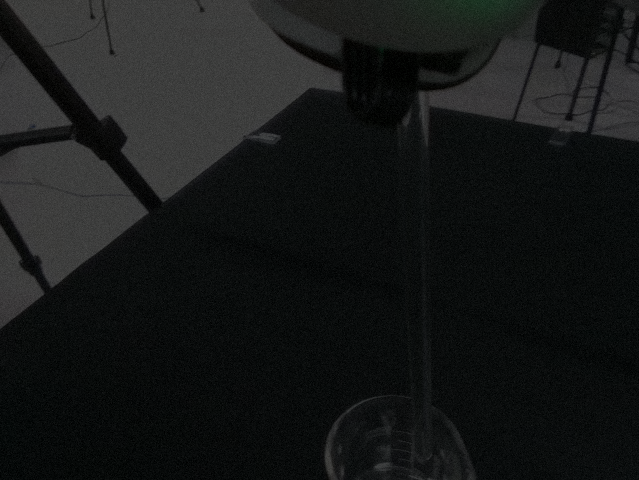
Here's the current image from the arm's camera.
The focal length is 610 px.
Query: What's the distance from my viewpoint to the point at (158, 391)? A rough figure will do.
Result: 462 millimetres
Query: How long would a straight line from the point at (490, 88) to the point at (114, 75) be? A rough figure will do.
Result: 1718 millimetres
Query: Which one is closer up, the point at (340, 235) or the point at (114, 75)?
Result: the point at (340, 235)
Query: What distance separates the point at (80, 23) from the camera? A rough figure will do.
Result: 3490 millimetres
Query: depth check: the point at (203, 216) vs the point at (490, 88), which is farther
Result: the point at (490, 88)
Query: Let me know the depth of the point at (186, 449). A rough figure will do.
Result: 421 millimetres
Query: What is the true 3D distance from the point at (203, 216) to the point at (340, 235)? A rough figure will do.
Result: 150 millimetres
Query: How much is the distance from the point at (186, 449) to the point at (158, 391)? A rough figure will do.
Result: 59 millimetres
